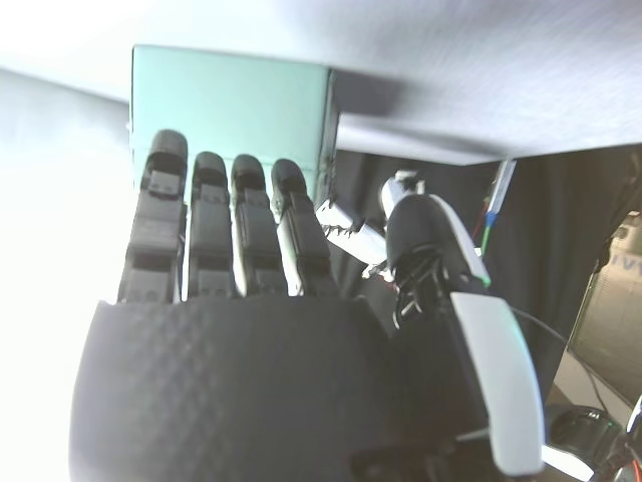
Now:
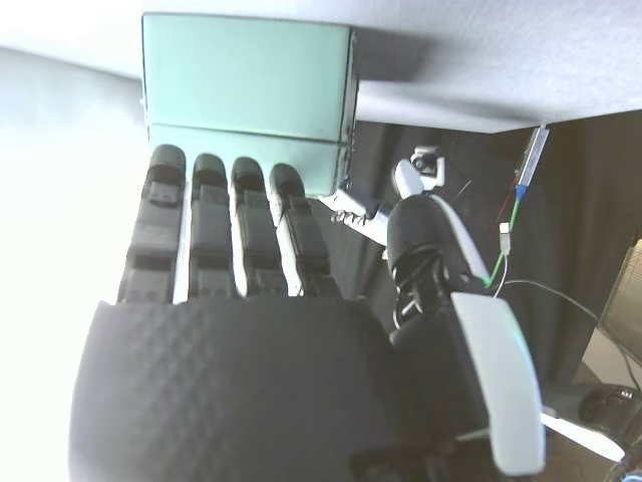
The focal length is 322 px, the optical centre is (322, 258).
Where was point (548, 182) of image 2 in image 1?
[516, 211]
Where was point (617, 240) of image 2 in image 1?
[581, 266]
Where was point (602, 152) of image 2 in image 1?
[565, 184]
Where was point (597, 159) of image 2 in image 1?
[560, 190]
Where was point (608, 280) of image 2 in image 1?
[575, 305]
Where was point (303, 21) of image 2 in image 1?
[286, 60]
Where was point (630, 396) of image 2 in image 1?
[597, 417]
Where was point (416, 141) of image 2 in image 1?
[393, 170]
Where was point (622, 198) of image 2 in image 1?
[584, 227]
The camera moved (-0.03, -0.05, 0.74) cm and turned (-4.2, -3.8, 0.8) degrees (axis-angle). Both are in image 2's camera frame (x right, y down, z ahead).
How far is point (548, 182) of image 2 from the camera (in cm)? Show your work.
In image 1: (516, 211)
Lens distortion: too large to triangulate
Depth by eye: about 79.8 cm
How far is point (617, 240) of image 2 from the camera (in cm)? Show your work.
In image 1: (581, 266)
Lens distortion: too large to triangulate
Depth by eye: about 85.0 cm
